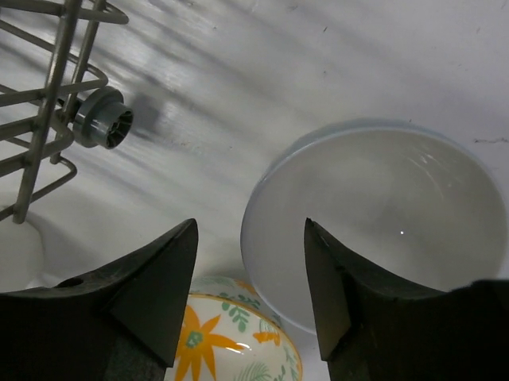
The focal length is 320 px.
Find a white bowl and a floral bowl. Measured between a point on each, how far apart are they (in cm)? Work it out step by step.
White bowl: at (400, 194), depth ≈ 19.9 cm
Floral bowl: at (234, 339), depth ≈ 25.7 cm
Difference in the image plane ≈ 16.4 cm
Depth difference = 25.7 - 19.9 = 5.8 cm
Distance = √(difference in the image plane² + depth difference²) = √(16.4² + 5.8²) = 17.4 cm
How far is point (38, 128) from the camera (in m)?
0.111
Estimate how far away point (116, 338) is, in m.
0.067
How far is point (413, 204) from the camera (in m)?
0.196
